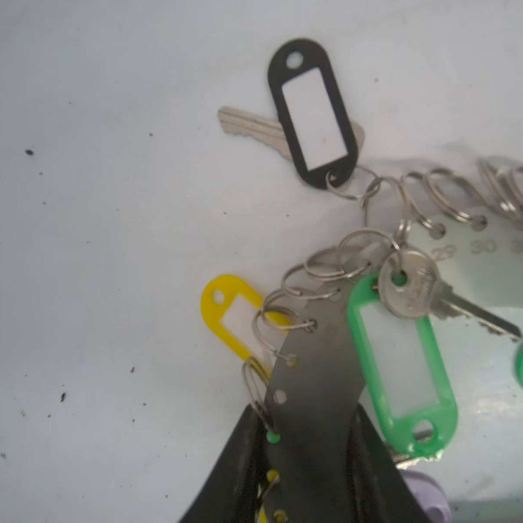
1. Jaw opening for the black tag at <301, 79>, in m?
Around 0.022 meters
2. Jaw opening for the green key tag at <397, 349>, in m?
Around 0.022 meters
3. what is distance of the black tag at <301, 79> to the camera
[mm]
Around 103 millimeters
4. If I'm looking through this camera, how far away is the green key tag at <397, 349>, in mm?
Around 82 millimeters
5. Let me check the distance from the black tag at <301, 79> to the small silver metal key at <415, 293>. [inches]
Around 3.1 inches
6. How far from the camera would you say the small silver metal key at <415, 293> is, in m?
Around 0.081 meters
